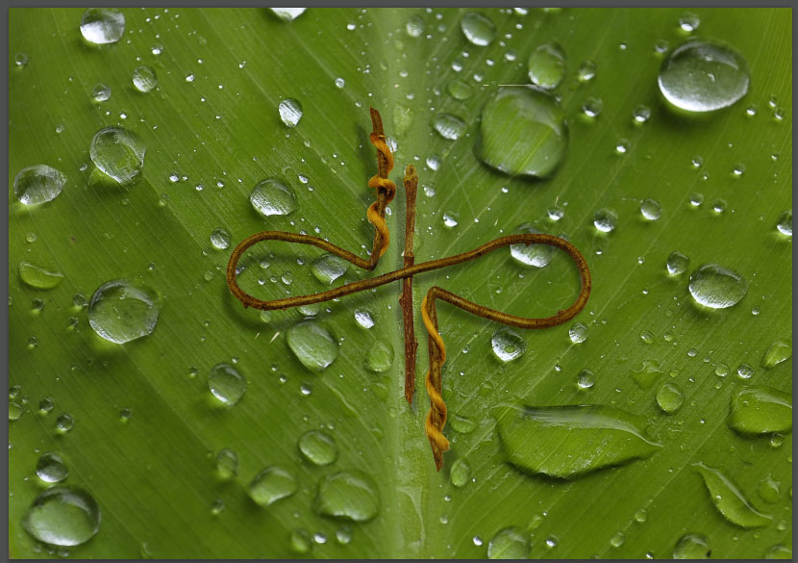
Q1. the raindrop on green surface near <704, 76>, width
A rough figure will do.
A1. 0.01 meters

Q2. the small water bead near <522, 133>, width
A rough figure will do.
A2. 0.01 meters

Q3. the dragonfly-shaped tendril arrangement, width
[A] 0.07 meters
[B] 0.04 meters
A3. B

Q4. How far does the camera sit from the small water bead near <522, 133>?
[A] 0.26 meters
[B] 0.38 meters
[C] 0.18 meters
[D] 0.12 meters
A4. D

